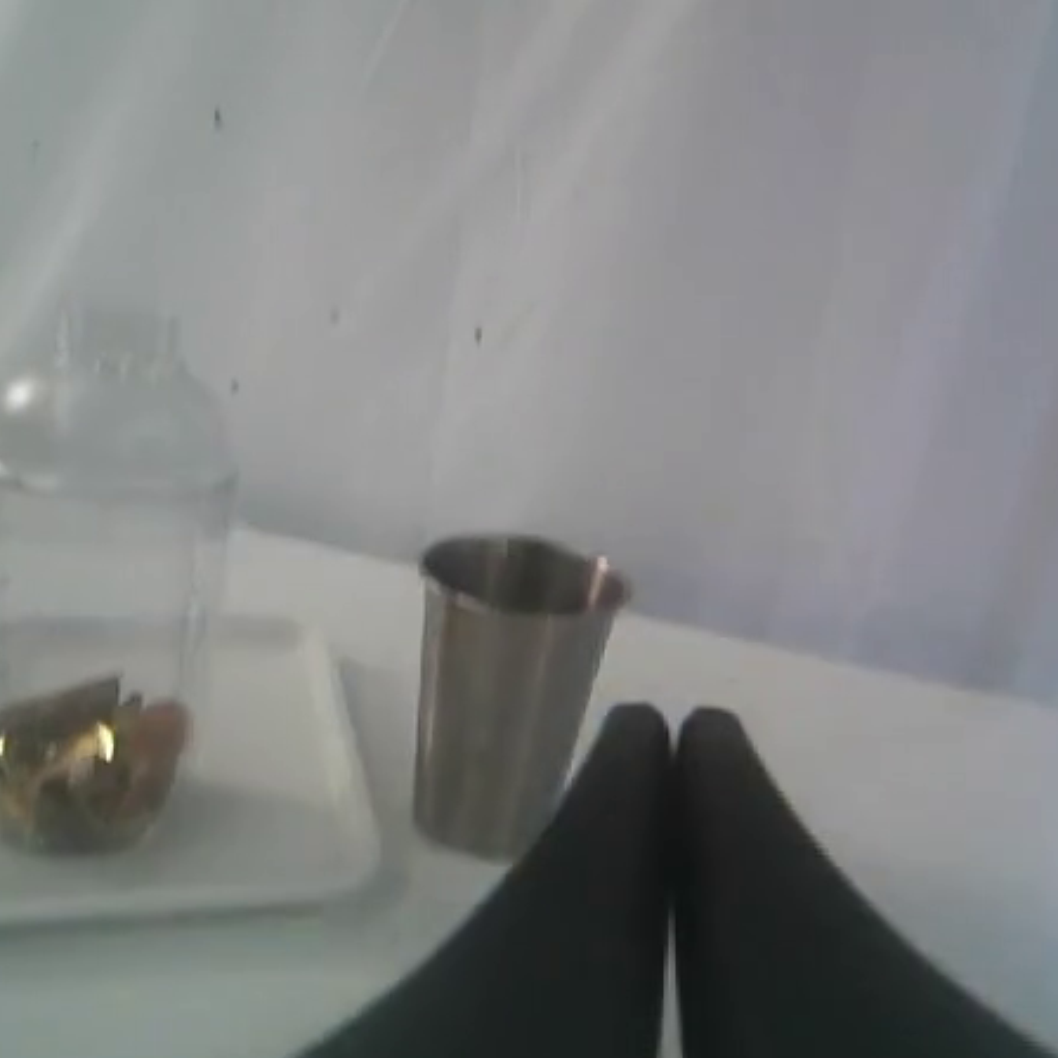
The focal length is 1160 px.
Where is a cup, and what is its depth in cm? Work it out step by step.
Pixel: (492, 728)
Endpoints: (437, 842), (538, 540)
Size in pixels = √((538 - 437)² + (842 - 540)²) = 318 px
Physical size ≈ 13.4 cm
Depth = focal length × physical size / size in pixels = 1160 × 13.4 / 318 = 48.9 cm
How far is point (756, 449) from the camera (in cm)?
74.3
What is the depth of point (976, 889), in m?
0.529
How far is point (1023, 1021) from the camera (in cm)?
44.7
